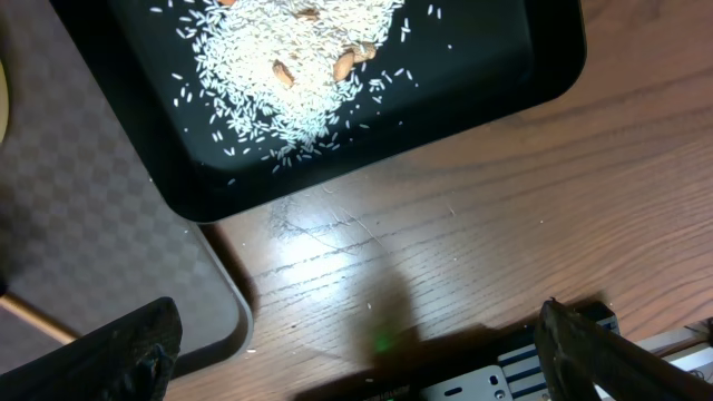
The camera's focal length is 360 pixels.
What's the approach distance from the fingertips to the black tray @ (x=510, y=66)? 7.6in
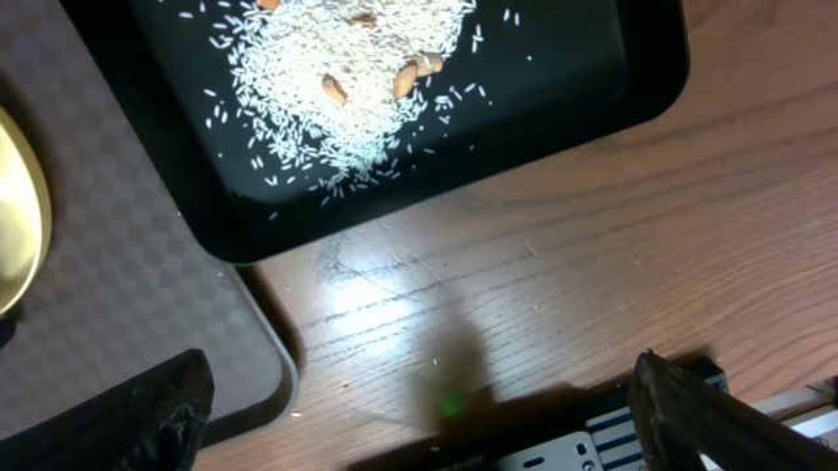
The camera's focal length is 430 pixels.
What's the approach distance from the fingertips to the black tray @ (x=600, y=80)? 7.6in
